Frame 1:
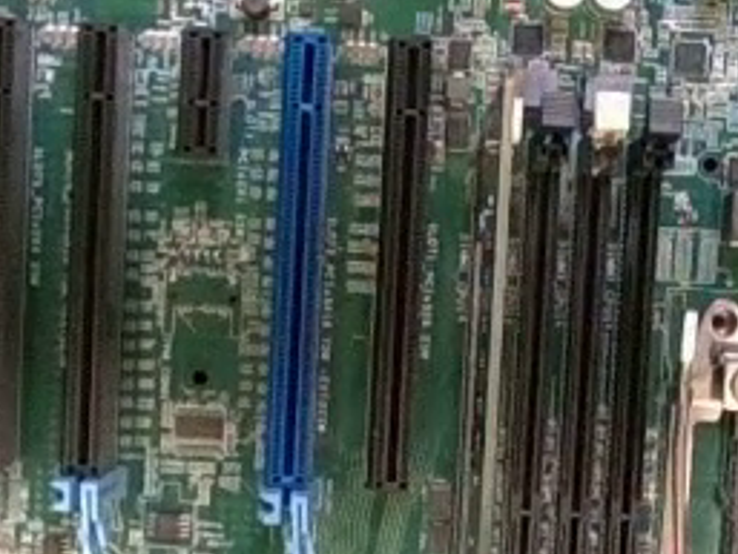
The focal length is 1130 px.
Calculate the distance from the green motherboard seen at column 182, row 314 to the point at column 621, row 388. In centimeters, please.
9.0 centimeters
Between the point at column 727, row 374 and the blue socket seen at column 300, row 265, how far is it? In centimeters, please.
8.8 centimeters
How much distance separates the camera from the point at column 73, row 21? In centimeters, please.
23.0 centimeters
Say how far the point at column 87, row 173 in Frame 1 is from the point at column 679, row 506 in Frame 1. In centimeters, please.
13.2 centimeters
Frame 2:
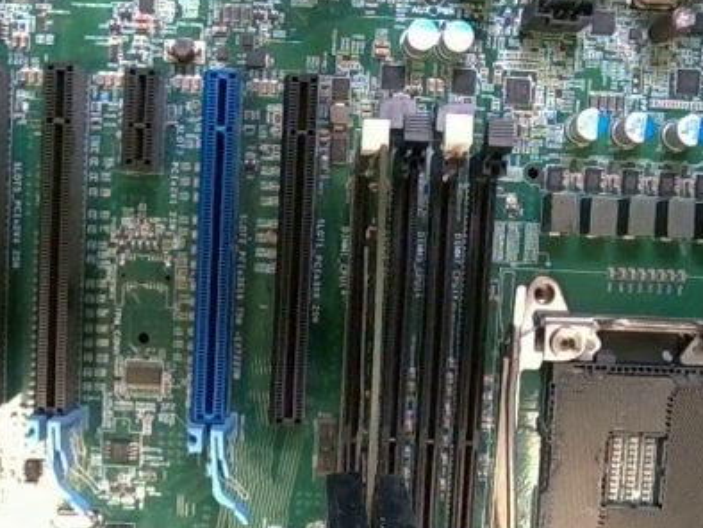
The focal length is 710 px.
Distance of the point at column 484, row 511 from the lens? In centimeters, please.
18.9 centimeters
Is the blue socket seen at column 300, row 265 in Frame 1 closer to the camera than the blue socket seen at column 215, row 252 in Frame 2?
nope
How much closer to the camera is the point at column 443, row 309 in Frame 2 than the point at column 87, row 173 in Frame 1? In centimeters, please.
3.3 centimeters
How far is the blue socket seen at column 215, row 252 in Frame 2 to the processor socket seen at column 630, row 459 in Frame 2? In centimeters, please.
12.5 centimeters
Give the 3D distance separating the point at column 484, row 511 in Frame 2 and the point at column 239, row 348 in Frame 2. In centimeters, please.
7.9 centimeters
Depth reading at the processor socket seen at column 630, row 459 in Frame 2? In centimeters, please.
19.3 centimeters
